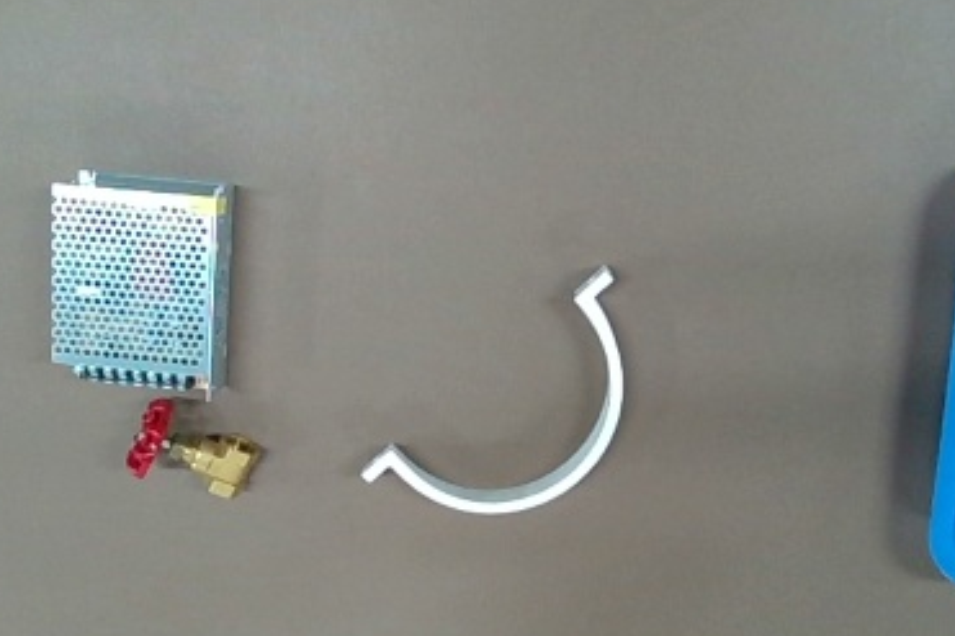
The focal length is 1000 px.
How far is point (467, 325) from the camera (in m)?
0.627
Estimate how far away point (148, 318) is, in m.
0.599
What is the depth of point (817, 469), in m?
0.635
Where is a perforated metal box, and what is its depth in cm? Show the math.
Pixel: (137, 245)
Endpoints: (134, 384), (143, 178)
Size in the image = √((143 − 134)² + (384 − 178)²) = 206 px
Actual size ≈ 12.4 cm
Distance = focal length × actual size ÷ size in the image = 1000 × 12.4 ÷ 206 = 60.2 cm
